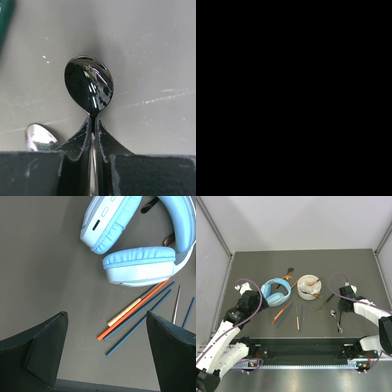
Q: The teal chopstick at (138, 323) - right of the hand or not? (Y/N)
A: Y
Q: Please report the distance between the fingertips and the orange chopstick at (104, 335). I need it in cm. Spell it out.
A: Sixteen centimetres
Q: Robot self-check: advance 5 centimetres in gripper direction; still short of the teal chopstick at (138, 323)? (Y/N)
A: Y
